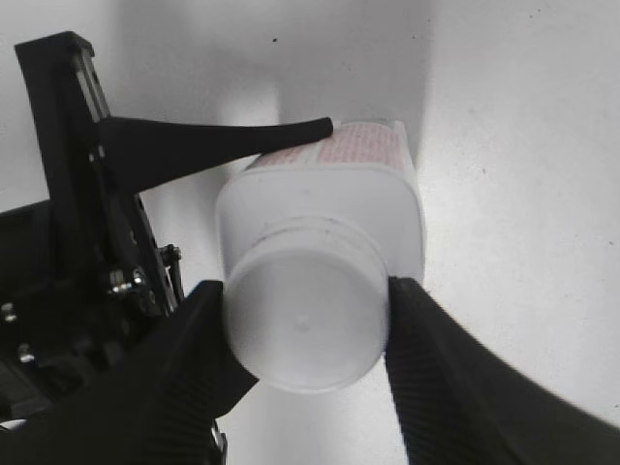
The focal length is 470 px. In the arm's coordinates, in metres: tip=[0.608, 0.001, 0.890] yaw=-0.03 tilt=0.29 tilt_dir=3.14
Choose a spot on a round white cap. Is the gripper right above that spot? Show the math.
Round white cap: pixel (305, 325)
Going straight down, the gripper lands at: (307, 314)
Gap right in the image ≈ 0.003 m
Gap up in the image ≈ 0.007 m, after correcting for the viewing angle (in raw pixels, the point is below the landing spot)
Image right, in the arm's axes = (cos(yaw), sin(yaw)) = (cos(-0.03), sin(-0.03)) = (1.000, -0.030)
Image up, in the arm's axes = (-sin(yaw), cos(yaw)) = (0.030, 1.000)
Move = gap right * image right + gap up * image up = 0.003 * (1.000, -0.030) + 0.007 * (0.030, 1.000) = (0.003, 0.007) m
New position = tip + move = (0.608, 0.001) + (0.003, 0.007) = (0.611, 0.008) m
Length of the move = sqrt(0.003^2 + 0.007^2) = 0.008 m
Lined up (within 0.02 m)? 0.008 < 0.02, so yes
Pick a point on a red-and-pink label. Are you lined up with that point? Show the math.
Red-and-pink label: pixel (357, 147)
Going straight down, the gripper lands at: (307, 314)
Gap right in the image ≈ 0.004 m
Gap up in the image ≈ 0.033 m
Image right, in the arm's axes = (cos(yaw), sin(yaw)) = (cos(-0.03), sin(-0.03)) = (1.000, -0.030)
Image up, in the arm's axes = (-sin(yaw), cos(yaw)) = (0.030, 1.000)
Move = gap right * image right + gap up * image up = 0.004 * (1.000, -0.030) + 0.033 * (0.030, 1.000) = (0.005, 0.033) m
New position = tip + move = (0.608, 0.001) + (0.005, 0.033) = (0.613, 0.034) m
Length of the move = sqrt(0.005^2 + 0.033^2) = 0.033 m
Lined up (within 0.02 m)? 0.033 >= 0.02, so no
